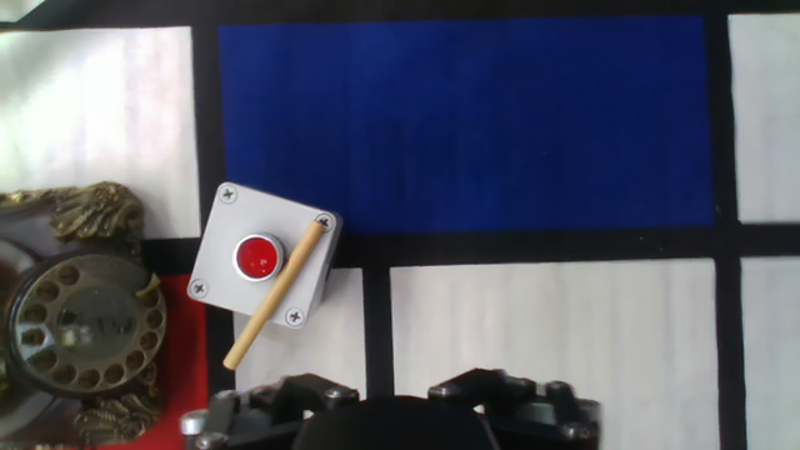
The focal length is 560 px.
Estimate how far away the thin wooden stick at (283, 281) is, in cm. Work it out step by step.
Physical size ≈ 10.0 cm
Edge pixels: (229, 367), (320, 224)
Size in pixels = √((320 − 229)² + (367 − 224)²) = 169 px
Depth = focal length × physical size / size in pixels = 560 × 10.0 / 169 = 33.1 cm
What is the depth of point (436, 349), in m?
0.43
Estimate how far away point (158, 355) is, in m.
0.42
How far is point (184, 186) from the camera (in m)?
0.42
